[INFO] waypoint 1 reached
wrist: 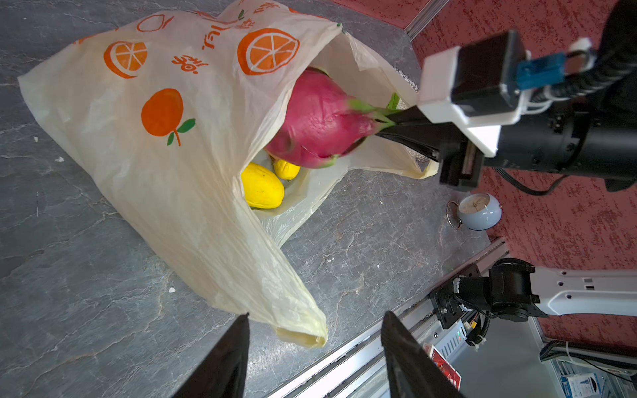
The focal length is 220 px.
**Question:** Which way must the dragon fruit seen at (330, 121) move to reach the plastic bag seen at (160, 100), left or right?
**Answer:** Left.

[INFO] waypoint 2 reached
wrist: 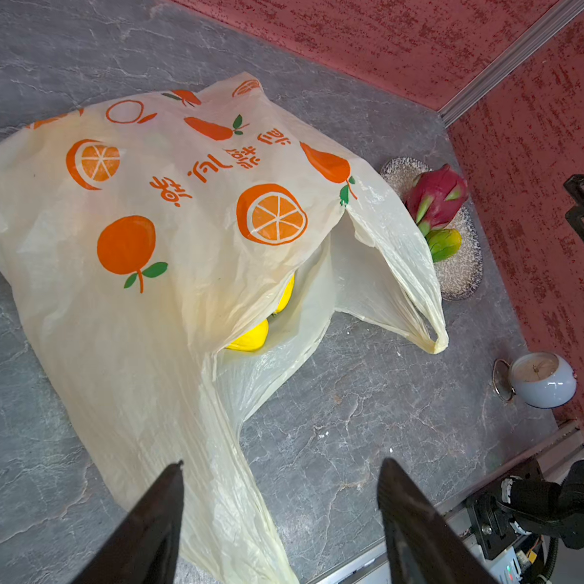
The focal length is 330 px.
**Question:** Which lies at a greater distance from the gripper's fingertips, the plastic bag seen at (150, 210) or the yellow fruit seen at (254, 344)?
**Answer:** The yellow fruit.

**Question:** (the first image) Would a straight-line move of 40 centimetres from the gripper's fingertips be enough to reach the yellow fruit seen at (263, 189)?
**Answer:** Yes.

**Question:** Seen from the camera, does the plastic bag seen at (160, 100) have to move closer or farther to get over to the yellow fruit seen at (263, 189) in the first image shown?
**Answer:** Farther.

